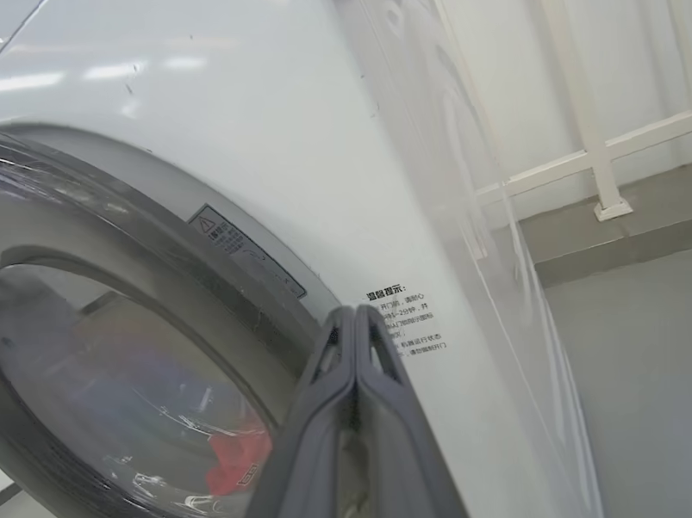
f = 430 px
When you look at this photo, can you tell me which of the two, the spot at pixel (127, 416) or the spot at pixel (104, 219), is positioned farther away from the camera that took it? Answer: the spot at pixel (127, 416)
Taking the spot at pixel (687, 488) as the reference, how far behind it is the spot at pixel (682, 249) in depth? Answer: 15.9 inches
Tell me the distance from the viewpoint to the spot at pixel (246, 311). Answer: 6.9 inches
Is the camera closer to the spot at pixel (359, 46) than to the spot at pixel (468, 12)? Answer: yes
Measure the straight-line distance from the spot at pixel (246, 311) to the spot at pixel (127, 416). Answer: 13.7 inches
